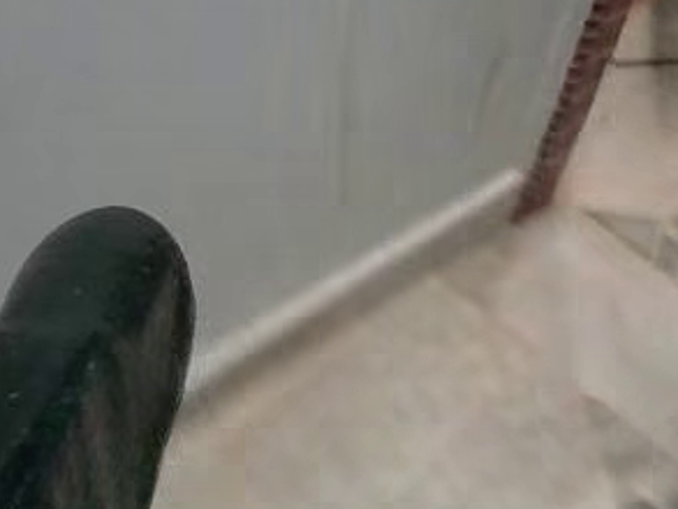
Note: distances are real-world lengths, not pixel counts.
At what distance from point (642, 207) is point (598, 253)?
3.95 inches

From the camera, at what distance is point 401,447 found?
908 millimetres

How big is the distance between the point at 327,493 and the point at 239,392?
12.9 cm

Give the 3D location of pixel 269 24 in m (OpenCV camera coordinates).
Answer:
(-0.045, -0.152, 0.623)

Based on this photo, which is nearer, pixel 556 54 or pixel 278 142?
pixel 278 142

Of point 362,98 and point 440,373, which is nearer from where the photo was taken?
point 362,98

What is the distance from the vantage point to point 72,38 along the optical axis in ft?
1.719

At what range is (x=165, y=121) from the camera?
617mm

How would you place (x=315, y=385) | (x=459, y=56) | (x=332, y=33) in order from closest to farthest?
(x=332, y=33), (x=459, y=56), (x=315, y=385)

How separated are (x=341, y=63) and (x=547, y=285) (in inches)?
17.34

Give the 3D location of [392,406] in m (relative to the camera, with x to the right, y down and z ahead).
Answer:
(0.054, 0.151, 0.933)

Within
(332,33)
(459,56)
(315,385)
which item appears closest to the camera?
(332,33)

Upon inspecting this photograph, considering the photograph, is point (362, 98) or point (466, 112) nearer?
point (362, 98)

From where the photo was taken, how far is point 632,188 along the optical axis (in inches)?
44.58

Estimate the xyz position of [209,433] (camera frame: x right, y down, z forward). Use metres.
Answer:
(-0.122, 0.170, 0.900)

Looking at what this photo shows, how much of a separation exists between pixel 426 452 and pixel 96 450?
0.861m

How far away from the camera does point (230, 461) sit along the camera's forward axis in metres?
0.887

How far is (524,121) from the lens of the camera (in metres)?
0.965

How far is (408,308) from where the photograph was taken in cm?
100.0

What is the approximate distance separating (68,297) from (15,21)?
0.451 meters

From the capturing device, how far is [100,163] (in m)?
0.602

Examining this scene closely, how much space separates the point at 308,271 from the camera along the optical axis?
87.9cm

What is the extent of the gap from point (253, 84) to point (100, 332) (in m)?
0.591
